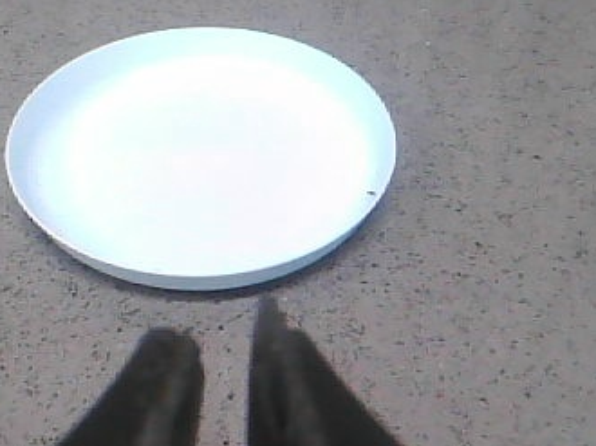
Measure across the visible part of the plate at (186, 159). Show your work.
Real size: about 18.0 cm
Edge pixels: (6, 158), (394, 158)
Apparent size = 394 - 6 = 388 px
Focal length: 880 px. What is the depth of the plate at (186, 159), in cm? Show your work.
Depth = focal length * real size / apparent size = 880 * 18.0 / 388 = 40.8 cm
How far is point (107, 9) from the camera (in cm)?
54.7
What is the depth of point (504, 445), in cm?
31.8
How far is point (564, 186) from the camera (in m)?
0.419
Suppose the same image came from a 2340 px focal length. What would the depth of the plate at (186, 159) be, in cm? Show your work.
Depth = focal length * real size / apparent size = 2340 * 18.0 / 388 = 108.6 cm
